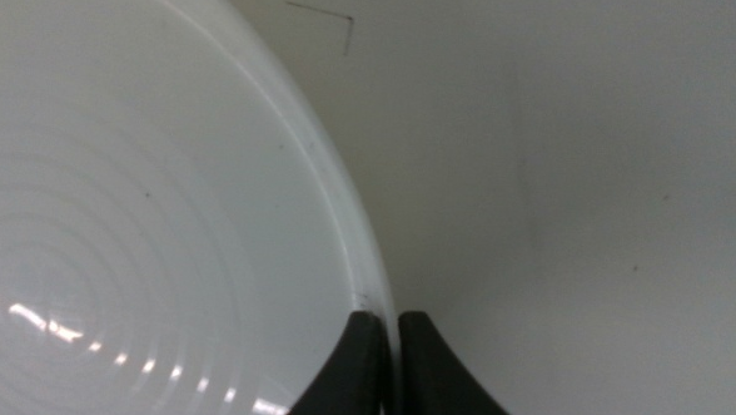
Q1. Find a white bowl. Give the pixel, then the depth in centimeters.
A1. (119, 223), 12.8 cm

